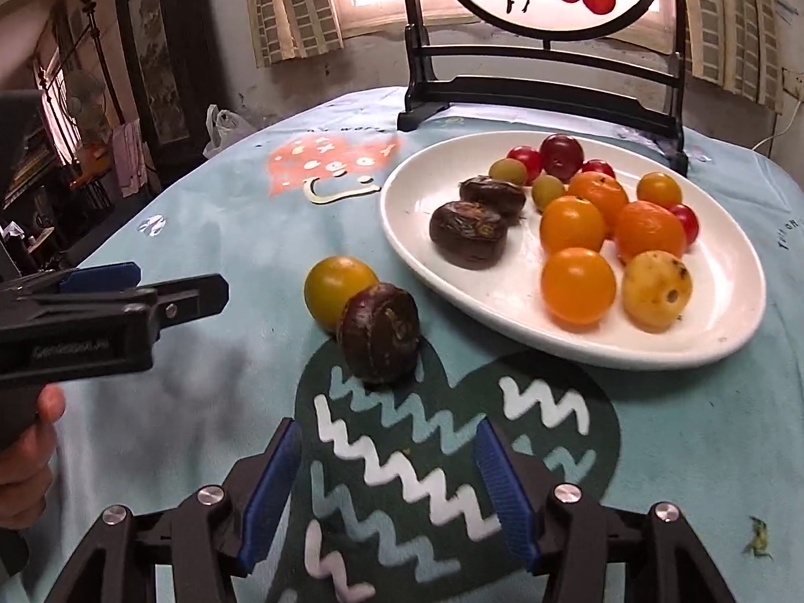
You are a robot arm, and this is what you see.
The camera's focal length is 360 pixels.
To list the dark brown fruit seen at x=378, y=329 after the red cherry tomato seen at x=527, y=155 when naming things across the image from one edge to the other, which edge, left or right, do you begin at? right
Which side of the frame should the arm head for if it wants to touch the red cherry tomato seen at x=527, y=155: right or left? right
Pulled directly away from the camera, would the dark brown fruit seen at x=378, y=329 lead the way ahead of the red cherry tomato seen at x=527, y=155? no
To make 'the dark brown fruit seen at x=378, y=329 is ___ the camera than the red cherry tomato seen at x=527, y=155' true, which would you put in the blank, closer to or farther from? closer to
